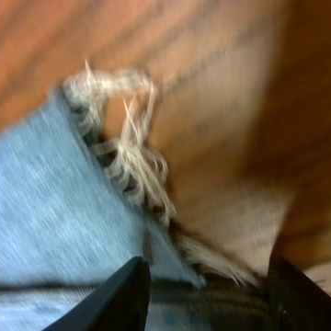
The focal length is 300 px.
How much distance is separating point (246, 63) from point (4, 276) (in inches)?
4.95

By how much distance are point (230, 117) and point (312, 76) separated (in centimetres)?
2.2

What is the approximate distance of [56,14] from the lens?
80mm

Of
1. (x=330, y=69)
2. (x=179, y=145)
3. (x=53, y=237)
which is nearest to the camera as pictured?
(x=330, y=69)

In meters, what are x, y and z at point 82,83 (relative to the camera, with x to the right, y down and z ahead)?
(-0.022, -0.023, 0.086)

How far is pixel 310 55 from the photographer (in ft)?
0.210

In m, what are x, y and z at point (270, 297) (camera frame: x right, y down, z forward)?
(0.034, 0.042, 0.092)

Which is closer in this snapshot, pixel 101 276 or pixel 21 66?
pixel 21 66

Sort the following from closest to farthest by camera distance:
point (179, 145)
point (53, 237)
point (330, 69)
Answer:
point (330, 69) → point (179, 145) → point (53, 237)

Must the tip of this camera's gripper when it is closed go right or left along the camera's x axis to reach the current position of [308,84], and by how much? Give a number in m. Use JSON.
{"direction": "right", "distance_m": 0.020}

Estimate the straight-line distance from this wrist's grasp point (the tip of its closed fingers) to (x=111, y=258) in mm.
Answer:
34

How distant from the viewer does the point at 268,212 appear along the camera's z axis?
8.5 centimetres

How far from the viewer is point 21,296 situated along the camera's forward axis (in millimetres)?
129

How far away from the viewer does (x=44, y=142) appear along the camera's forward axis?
0.314ft

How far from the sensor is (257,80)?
0.070 metres

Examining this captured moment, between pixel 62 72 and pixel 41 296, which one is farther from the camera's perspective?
pixel 41 296

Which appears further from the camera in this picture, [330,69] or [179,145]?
[179,145]

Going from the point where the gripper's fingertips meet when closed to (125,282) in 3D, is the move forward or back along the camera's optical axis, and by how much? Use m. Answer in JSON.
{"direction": "back", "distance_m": 0.018}

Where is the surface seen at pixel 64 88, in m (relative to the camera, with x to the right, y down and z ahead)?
(-0.028, -0.022, 0.089)

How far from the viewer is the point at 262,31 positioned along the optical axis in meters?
0.066

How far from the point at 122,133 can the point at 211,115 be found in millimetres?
27

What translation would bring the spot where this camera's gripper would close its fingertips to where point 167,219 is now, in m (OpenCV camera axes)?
(-0.013, -0.017, 0.003)

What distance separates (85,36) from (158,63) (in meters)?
0.020

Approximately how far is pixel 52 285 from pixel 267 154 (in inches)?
3.86

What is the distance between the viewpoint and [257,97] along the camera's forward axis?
72mm

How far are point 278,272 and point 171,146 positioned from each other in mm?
47

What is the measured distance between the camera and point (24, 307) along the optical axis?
132 mm
